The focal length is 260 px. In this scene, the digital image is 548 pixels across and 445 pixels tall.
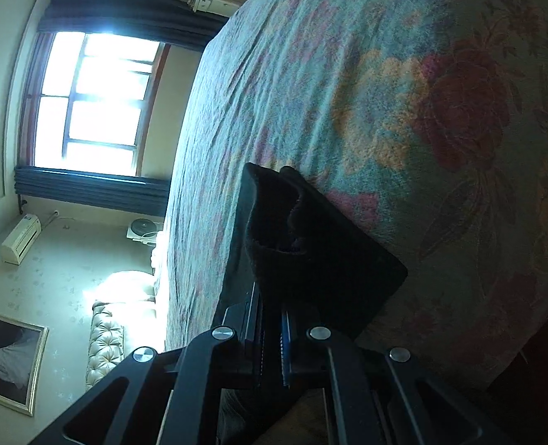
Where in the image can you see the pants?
(313, 250)

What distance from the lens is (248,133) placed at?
1.076 ft

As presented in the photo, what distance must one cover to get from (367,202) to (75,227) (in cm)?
379.1

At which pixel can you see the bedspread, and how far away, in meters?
(396, 75), 0.120 meters

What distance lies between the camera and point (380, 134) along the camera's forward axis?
0.133 meters

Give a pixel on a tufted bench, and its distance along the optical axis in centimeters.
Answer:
(105, 344), 142.7 centimeters

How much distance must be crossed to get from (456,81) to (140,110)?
3.503 m

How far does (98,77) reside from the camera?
229.1cm

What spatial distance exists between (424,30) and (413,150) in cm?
7.8

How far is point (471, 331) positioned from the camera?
79mm

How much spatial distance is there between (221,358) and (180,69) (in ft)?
11.063

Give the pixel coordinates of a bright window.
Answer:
(97,104)

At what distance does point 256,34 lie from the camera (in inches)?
14.41

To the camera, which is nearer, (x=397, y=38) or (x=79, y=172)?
(x=397, y=38)

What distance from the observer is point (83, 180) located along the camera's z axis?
2573 mm

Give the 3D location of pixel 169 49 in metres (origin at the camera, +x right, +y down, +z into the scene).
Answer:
(-1.284, -2.113, 2.406)

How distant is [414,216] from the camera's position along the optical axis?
0.111 meters

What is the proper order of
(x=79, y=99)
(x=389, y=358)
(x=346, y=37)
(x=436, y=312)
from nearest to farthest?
(x=389, y=358), (x=436, y=312), (x=346, y=37), (x=79, y=99)

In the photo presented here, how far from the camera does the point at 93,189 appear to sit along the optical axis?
8.800 ft

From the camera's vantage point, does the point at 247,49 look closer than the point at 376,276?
No

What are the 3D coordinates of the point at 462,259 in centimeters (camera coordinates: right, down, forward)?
(8.2, 1.6, 8.8)
